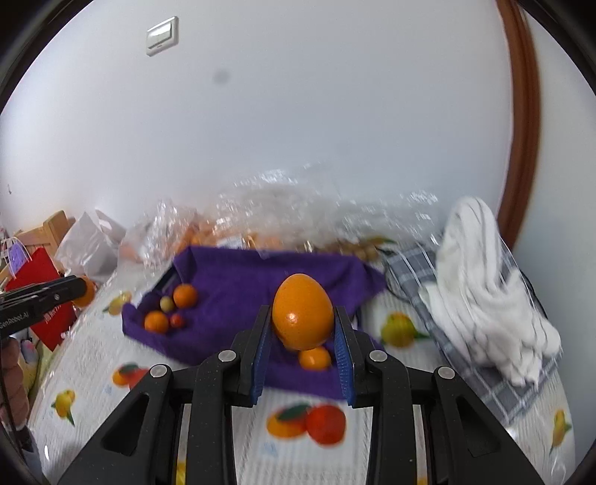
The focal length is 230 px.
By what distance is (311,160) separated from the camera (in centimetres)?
41.6

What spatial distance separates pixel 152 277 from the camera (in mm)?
399

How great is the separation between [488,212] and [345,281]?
24.1 cm

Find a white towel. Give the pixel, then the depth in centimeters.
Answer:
(484, 284), 21.4 centimeters

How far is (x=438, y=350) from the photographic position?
24.6cm

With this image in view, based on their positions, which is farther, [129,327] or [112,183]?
[112,183]

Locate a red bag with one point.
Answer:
(38,268)

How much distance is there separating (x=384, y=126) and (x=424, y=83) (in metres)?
0.129

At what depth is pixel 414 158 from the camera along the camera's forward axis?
1.266 feet

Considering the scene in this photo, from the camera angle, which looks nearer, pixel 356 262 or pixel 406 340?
pixel 406 340

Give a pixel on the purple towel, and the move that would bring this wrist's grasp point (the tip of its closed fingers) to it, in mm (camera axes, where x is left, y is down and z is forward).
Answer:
(238, 284), offset (107, 14, 243)

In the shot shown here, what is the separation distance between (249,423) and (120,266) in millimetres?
478

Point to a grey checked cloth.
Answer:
(503, 392)

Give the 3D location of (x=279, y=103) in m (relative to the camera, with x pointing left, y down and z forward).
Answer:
(0.043, -0.276, 0.357)

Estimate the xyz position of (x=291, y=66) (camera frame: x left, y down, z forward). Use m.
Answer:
(0.019, -0.336, 0.313)

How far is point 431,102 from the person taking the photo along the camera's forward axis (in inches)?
12.42

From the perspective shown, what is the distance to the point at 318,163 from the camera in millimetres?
343

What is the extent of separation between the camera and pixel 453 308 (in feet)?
0.791

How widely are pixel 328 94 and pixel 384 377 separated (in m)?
0.427

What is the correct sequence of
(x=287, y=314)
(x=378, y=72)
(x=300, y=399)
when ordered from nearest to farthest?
1. (x=287, y=314)
2. (x=300, y=399)
3. (x=378, y=72)

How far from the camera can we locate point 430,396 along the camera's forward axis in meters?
0.060
